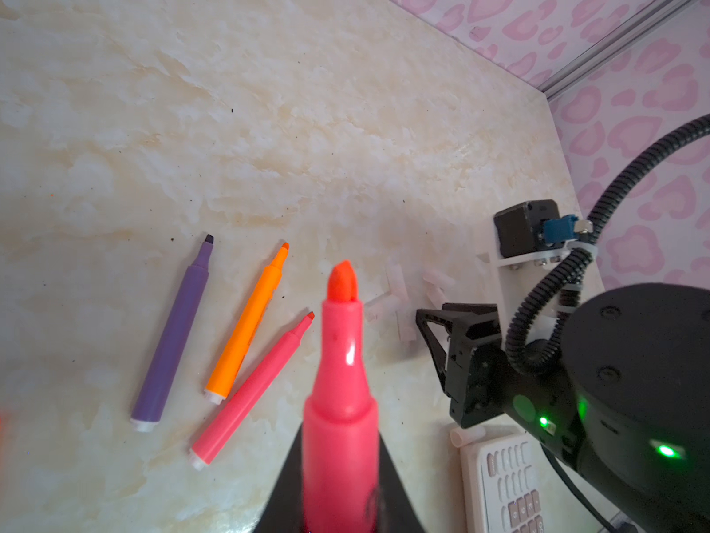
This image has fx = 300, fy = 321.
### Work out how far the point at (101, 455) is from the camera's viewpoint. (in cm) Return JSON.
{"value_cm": 16.1}

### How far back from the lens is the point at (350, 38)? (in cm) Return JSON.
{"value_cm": 37.5}

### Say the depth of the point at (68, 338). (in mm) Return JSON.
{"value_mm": 165}

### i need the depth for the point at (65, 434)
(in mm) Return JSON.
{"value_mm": 155}

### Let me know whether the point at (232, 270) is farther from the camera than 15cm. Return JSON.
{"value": true}

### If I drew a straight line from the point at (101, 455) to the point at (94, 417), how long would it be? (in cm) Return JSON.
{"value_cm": 2.0}

